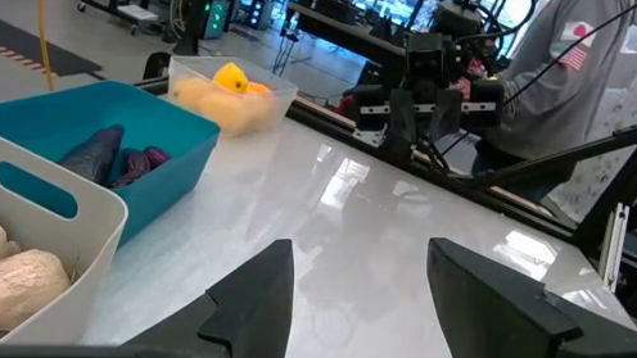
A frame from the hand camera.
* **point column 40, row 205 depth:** 0.275 m.
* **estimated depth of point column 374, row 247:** 0.454 m.
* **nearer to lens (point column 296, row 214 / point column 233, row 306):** Point column 233, row 306.
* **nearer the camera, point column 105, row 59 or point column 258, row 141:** Point column 258, row 141.
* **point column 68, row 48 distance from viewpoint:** 3.098 m.
